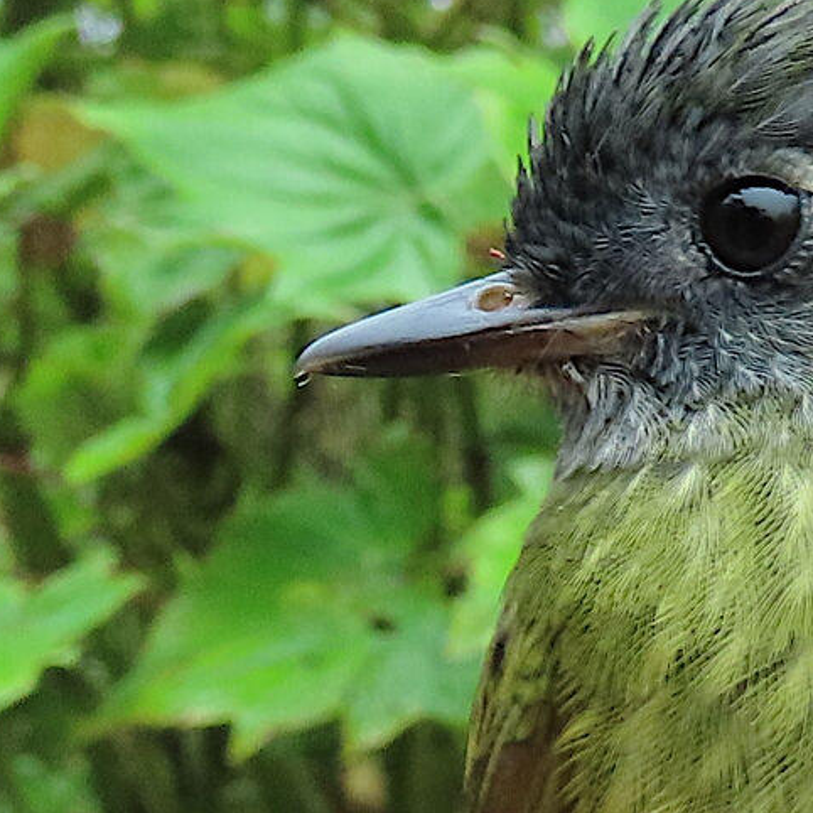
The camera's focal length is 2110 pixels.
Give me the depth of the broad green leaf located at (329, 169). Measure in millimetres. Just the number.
449

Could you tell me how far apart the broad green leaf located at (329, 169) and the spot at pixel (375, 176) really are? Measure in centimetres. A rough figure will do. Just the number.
1

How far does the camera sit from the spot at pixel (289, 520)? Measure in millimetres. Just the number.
473

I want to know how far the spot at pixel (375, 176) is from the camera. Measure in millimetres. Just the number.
450

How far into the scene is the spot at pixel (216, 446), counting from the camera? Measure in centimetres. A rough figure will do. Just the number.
56

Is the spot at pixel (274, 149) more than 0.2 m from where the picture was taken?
Yep.

